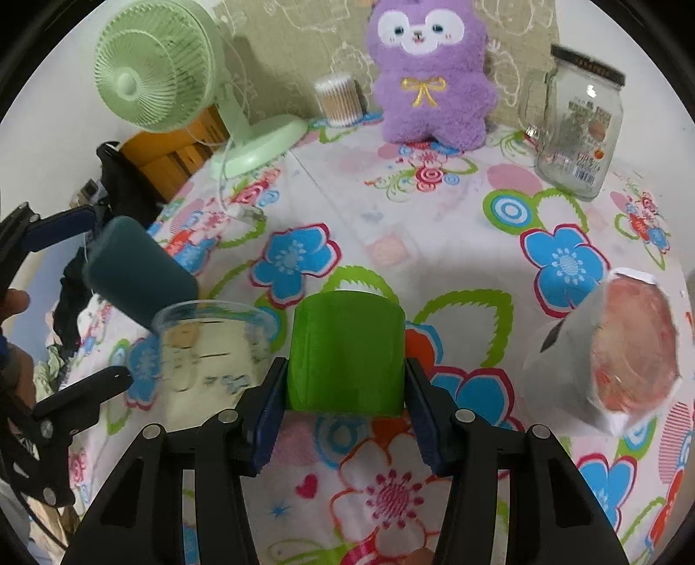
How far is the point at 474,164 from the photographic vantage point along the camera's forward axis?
0.220 meters

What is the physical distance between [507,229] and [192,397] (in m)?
0.227

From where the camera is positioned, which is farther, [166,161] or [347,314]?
[166,161]

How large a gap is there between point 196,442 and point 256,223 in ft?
0.738

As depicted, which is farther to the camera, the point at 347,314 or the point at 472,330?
the point at 472,330

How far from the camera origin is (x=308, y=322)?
104 mm

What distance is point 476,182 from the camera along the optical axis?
20.6 centimetres

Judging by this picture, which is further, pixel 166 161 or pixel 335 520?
pixel 166 161

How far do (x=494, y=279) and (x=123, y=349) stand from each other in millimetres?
360

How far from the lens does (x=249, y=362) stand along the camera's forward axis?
0.118 metres

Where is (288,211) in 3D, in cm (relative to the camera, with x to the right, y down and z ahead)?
(-5.6, -8.3, 24.6)

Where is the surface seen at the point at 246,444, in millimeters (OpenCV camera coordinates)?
(-29, 43, 65)

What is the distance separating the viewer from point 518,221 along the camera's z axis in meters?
0.175

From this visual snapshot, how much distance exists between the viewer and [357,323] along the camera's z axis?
0.101 metres

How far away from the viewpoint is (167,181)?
2.206 ft

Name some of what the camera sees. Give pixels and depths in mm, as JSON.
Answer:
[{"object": "teal cylinder", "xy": [139, 274], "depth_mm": 143}, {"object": "green plastic cup", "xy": [346, 353], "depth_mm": 96}]

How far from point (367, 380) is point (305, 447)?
0.075m

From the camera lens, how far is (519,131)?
0.792ft
